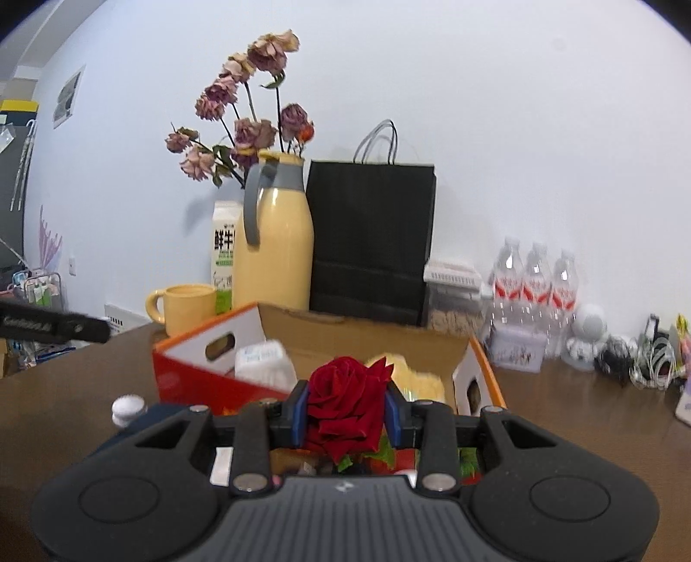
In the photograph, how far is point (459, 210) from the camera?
0.615 m

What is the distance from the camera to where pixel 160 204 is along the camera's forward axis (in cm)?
87.3

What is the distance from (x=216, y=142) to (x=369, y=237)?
564 mm

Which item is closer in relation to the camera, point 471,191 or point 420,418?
point 420,418

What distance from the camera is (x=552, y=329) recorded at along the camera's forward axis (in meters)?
0.549

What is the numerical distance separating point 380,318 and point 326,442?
48.4cm

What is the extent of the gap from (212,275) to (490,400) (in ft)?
1.832

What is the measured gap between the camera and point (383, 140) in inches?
24.80

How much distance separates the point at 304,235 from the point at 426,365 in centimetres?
28.0

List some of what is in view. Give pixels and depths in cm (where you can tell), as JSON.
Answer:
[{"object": "box", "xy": [203, 368]}, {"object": "rose", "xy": [348, 400], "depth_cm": 12.0}]

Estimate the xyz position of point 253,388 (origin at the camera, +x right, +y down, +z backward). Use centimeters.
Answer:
(-7.4, 6.2, -24.8)

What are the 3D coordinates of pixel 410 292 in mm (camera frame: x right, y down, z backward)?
(116, -35, -564)

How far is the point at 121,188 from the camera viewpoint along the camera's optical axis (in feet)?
3.056

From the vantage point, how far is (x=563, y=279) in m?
0.530

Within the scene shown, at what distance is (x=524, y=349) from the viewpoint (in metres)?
0.499

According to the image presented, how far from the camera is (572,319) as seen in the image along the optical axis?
536 mm

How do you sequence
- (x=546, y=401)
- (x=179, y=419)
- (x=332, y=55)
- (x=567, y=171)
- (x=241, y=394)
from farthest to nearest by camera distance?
(x=332, y=55) → (x=567, y=171) → (x=546, y=401) → (x=241, y=394) → (x=179, y=419)
